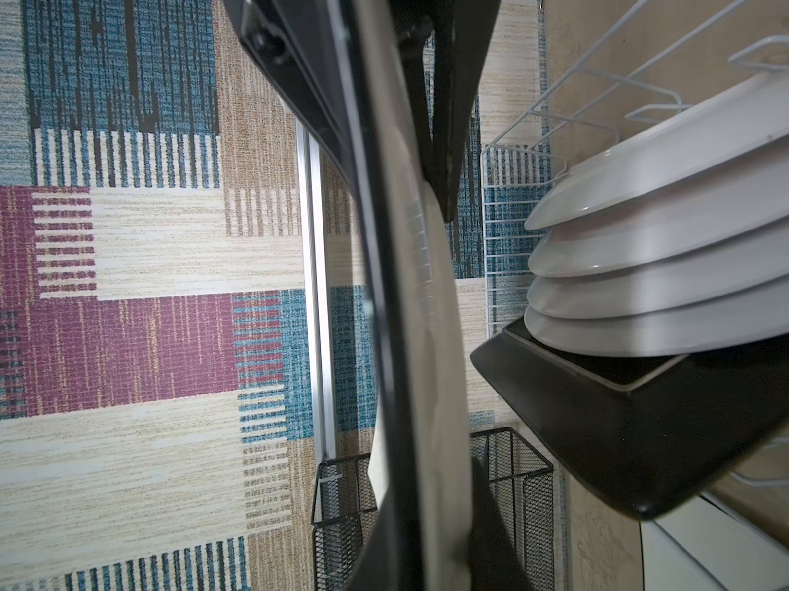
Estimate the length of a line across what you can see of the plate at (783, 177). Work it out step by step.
True size ≈ 2.8 cm
Opposite edges: (712, 169), (738, 234)
Apparent size = √((738 - 712)² + (234 - 169)²) = 70 px
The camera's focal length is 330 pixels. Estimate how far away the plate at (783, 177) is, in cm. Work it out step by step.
Distance = focal length · true size / apparent size = 330 · 2.8 / 70 = 13.2 cm
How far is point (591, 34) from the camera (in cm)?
42.5
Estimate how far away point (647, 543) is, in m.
0.364
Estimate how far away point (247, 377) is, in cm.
48.8
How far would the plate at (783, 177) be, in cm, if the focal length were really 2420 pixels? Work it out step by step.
Distance = focal length · true size / apparent size = 2420 · 2.8 / 70 = 96.8 cm
